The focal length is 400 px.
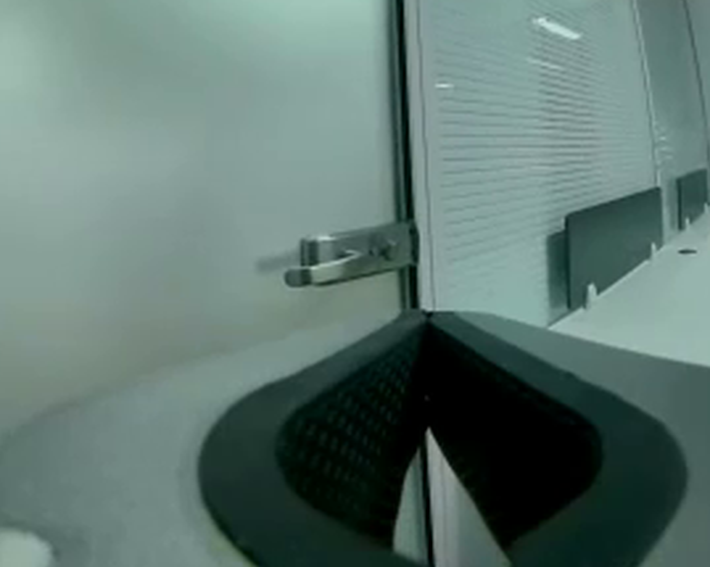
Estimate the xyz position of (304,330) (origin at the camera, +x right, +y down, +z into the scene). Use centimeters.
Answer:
(-6.5, 6.3, 55.2)

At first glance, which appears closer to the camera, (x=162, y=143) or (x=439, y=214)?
(x=162, y=143)

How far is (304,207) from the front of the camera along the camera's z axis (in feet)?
1.694

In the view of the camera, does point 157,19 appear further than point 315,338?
No

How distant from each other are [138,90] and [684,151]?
2.071 m

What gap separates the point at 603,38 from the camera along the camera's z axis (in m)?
0.900

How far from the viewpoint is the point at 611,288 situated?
0.948m

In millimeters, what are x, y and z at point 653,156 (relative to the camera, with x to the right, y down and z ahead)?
(1098, -387, 1178)

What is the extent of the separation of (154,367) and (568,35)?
3.640 ft

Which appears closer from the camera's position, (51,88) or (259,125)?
(51,88)

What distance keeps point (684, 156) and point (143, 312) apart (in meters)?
2.082

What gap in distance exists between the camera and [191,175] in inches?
16.98

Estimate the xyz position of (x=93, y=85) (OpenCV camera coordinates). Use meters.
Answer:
(-0.281, -0.180, 0.350)

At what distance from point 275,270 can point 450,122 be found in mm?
375

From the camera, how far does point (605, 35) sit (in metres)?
0.910

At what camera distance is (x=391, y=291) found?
625mm

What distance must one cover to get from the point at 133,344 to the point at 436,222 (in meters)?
0.439

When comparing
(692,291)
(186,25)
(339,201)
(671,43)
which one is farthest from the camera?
(671,43)

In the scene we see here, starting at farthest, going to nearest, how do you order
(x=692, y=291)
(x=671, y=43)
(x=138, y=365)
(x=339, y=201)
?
(x=671, y=43), (x=692, y=291), (x=339, y=201), (x=138, y=365)

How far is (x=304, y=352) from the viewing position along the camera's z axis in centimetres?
55.7

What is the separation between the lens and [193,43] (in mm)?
390

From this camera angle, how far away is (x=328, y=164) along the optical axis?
0.523m

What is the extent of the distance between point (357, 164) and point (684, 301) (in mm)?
813
